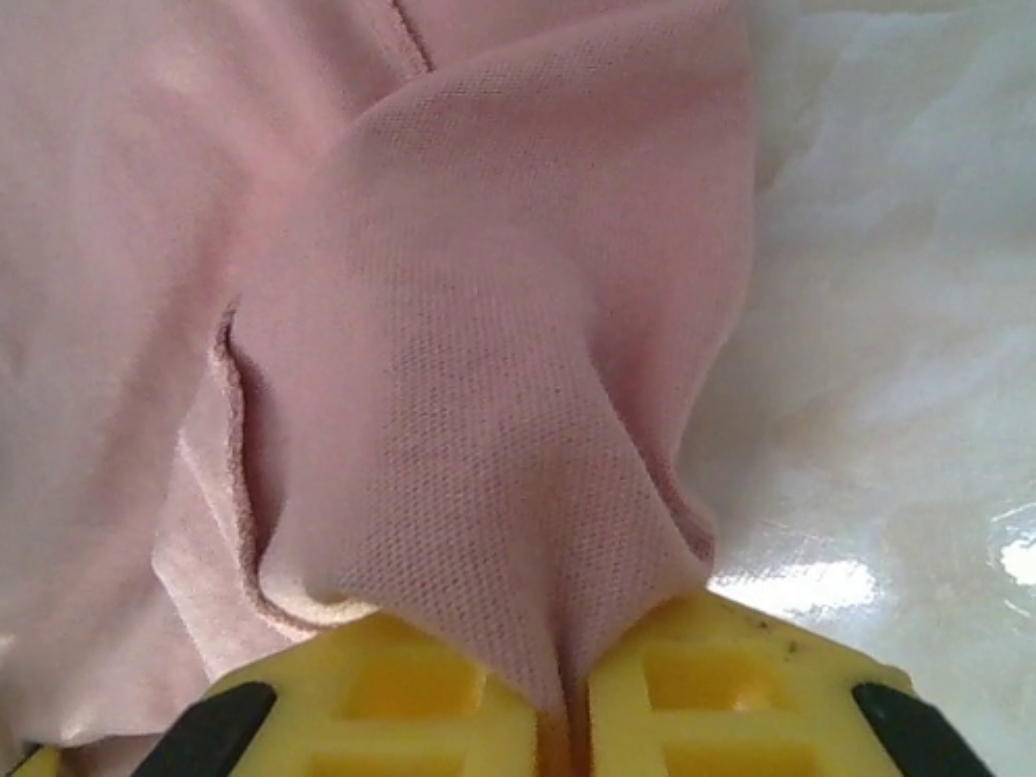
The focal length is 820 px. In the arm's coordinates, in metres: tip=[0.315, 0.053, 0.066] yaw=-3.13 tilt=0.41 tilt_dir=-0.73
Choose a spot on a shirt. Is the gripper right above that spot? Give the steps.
Shirt: pixel (480, 404)
Where the gripper would land: (665, 429)
Error right in the image ≈ -0.006 m
Error up in the image ≈ 0.026 m
Image right, in the arm's axes = (cos(yaw), sin(yaw)) = (cos(-3.13), sin(-3.13)) = (-1.000, -0.012)
Image up, in the arm's axes = (-sin(yaw), cos(yaw)) = (0.012, -1.000)
Move = error right · image right + error up · image up = -0.006 · (-1.000, -0.012) + 0.026 · (0.012, -1.000) = (0.006, -0.026) m
Goal = tip + move = (0.315, 0.053) + (0.006, -0.026) = (0.321, 0.027) m
Distance to move = √(0.006² + (-0.026)²) = 0.027 m
Lined up (within 0.02 m)? 0.027 ≥ 0.02, so no
